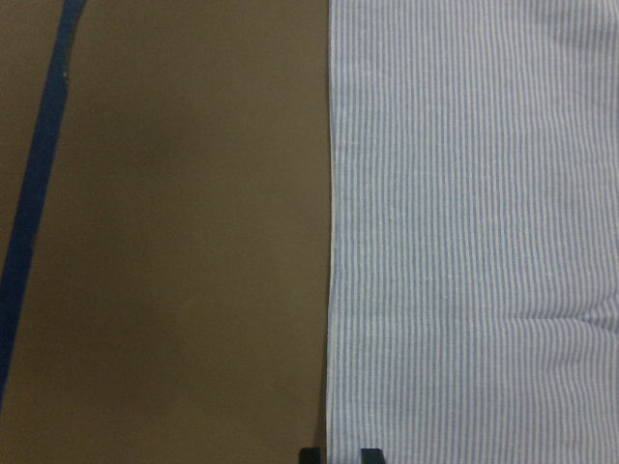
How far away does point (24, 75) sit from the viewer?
0.607ft

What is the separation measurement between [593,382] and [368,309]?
0.303 feet

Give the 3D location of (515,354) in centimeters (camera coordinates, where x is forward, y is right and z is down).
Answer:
(17.4, 8.0, 4.6)

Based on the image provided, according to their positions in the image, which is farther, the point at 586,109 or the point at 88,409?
the point at 586,109

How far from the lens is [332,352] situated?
0.563ft

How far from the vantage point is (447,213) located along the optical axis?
18.3 centimetres

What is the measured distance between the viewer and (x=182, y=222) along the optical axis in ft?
0.584

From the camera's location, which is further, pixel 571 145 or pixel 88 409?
pixel 571 145

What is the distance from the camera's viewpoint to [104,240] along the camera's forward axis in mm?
175

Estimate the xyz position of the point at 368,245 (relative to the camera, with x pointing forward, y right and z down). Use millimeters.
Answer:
(180, 24, 4)

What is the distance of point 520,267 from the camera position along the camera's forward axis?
18.1 cm

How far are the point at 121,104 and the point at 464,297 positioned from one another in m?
0.159

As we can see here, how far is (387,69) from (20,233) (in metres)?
0.163

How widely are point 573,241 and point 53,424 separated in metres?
0.213

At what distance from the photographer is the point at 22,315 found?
16.9cm

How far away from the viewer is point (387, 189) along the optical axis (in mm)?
184

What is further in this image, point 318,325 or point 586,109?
point 586,109

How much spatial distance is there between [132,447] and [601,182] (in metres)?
0.213

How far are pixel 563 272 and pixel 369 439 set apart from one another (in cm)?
10.1

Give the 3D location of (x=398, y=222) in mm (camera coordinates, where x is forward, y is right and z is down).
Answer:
(183, 36, -5)

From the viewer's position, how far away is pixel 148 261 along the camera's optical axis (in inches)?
6.89
